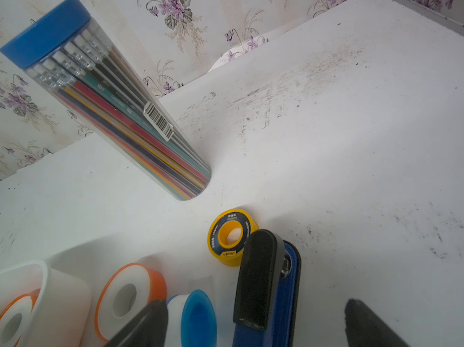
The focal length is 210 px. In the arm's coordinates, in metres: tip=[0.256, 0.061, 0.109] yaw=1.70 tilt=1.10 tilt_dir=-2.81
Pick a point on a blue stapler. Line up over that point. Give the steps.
Blue stapler: pixel (261, 330)
Spot straight below the gripper: (297, 329)
Gap right in the image ≈ -0.014 m
Gap up in the image ≈ -0.004 m
Image right, in the arm's axes = (cos(yaw), sin(yaw)) = (cos(1.70), sin(1.70)) = (-0.129, 0.992)
Image up, in the arm's axes = (-sin(yaw), cos(yaw)) = (-0.992, -0.129)
Move = gap right × image right + gap up × image up = -0.014 × (-0.129, 0.992) + (-0.004) × (-0.992, -0.129) = (0.006, -0.013) m
Goal = tip + move = (0.256, 0.061) + (0.006, -0.013) = (0.262, 0.048) m
Length of the move = √(0.006² + (-0.013)²) = 0.014 m
Lined up already (within 0.02 m)? 0.014 < 0.02, so yes
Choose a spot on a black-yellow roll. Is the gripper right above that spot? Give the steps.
Black-yellow roll: pixel (229, 235)
Spot straight below the gripper: (297, 329)
Gap right in the image ≈ -0.063 m
Gap up in the image ≈ 0.081 m
Image right, in the arm's axes = (cos(yaw), sin(yaw)) = (cos(1.70), sin(1.70)) = (-0.129, 0.992)
Image up, in the arm's axes = (-sin(yaw), cos(yaw)) = (-0.992, -0.129)
Move = gap right × image right + gap up × image up = -0.063 × (-0.129, 0.992) + 0.081 × (-0.992, -0.129) = (-0.072, -0.073) m
Goal = tip + move = (0.256, 0.061) + (-0.072, -0.073) = (0.184, -0.012) m
Length of the move = √((-0.072)² + (-0.073)²) = 0.103 m
Lined up (within 0.02 m)? 0.103 ≥ 0.02, so no
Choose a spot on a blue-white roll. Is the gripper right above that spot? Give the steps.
Blue-white roll: pixel (195, 327)
Spot straight below the gripper: (297, 329)
Gap right in the image ≈ -0.076 m
Gap up in the image ≈ 0.000 m
Image right, in the arm's axes = (cos(yaw), sin(yaw)) = (cos(1.70), sin(1.70)) = (-0.129, 0.992)
Image up, in the arm's axes = (-sin(yaw), cos(yaw)) = (-0.992, -0.129)
Move = gap right × image right + gap up × image up = -0.076 × (-0.129, 0.992) + 0.000 × (-0.992, -0.129) = (0.010, -0.075) m
Goal = tip + move = (0.256, 0.061) + (0.010, -0.075) = (0.266, -0.014) m
Length of the move = √(0.010² + (-0.075)²) = 0.076 m
Lined up (within 0.02 m)? 0.076 ≥ 0.02, so no
